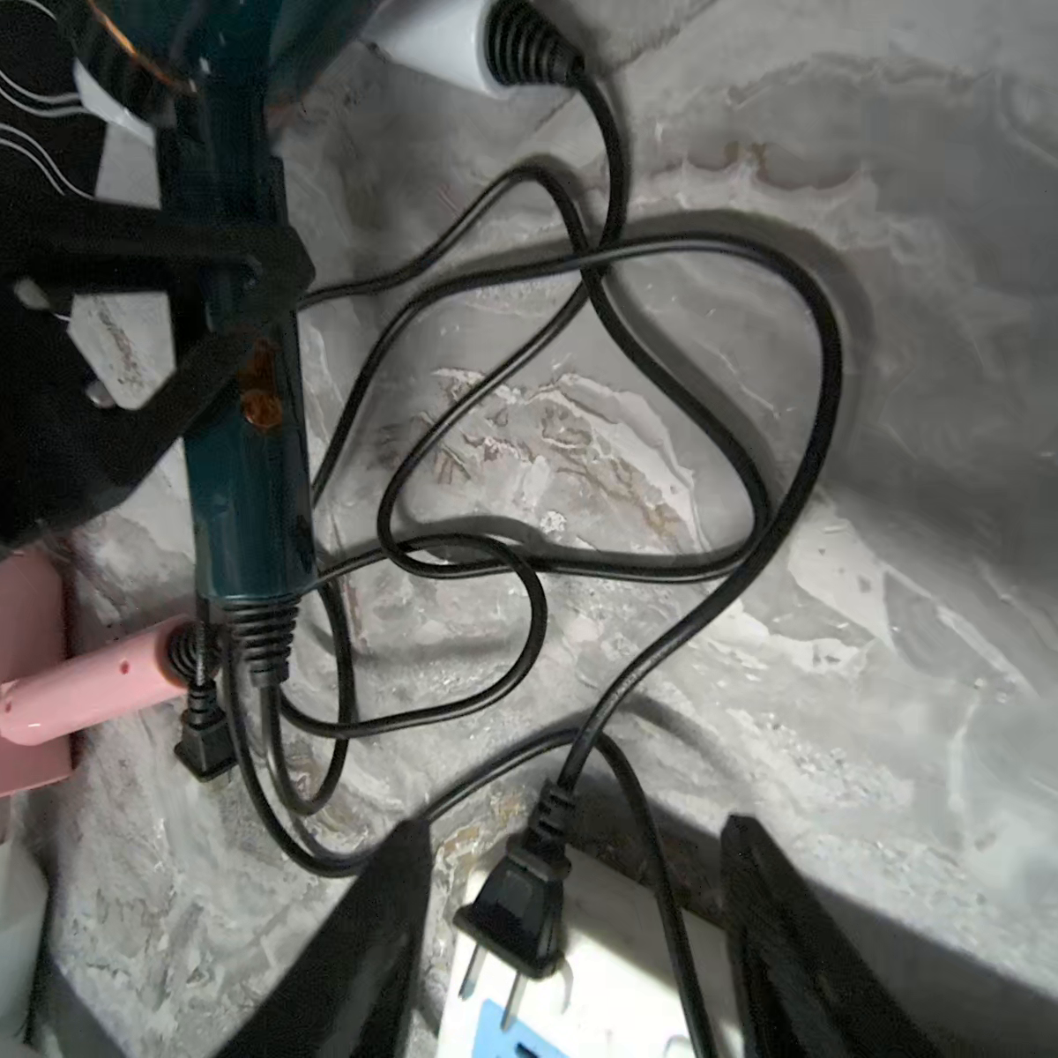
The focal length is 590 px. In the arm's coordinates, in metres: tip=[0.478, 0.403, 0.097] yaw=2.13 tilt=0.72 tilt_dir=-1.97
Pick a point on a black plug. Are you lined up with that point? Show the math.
Black plug: pixel (515, 916)
Where the gripper would land if lowered vertically: (730, 743)
Gap right in the image: about -0.008 m
Gap up in the image: about -0.003 m
Image right, in the arm's axes = (cos(yaw), sin(yaw)) = (cos(2.13), sin(2.13)) = (-0.531, 0.848)
Image up, in the arm's axes = (-sin(yaw), cos(yaw)) = (-0.848, -0.531)
Move = gap right * image right + gap up * image up = -0.008 * (-0.531, 0.848) + (-0.003) * (-0.848, -0.531) = (0.007, -0.005) m
Goal = tip + move = (0.478, 0.403) + (0.007, -0.005) = (0.485, 0.398) m
Distance to move = sqrt(0.007^2 + (-0.005)^2) = 0.009 m
Lined up (within 0.02 m)? 0.009 < 0.02, so yes
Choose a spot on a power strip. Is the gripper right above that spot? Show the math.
Power strip: pixel (603, 1011)
Where the gripper would land if lowered vertically: (730, 743)
Gap right in the image: about -0.026 m
Gap up in the image: about -0.059 m
Image right, in the arm's axes = (cos(yaw), sin(yaw)) = (cos(2.13), sin(2.13)) = (-0.531, 0.848)
Image up, in the arm's axes = (-sin(yaw), cos(yaw)) = (-0.848, -0.531)
Move = gap right * image right + gap up * image up = -0.026 * (-0.531, 0.848) + (-0.059) * (-0.848, -0.531) = (0.064, 0.009) m
Goal = tip + move = (0.478, 0.403) + (0.064, 0.009) = (0.542, 0.412) m
Distance to move = sqrt(0.064^2 + 0.009^2) = 0.065 m
Lined up (within 0.02 m)? 0.065 >= 0.02, so no
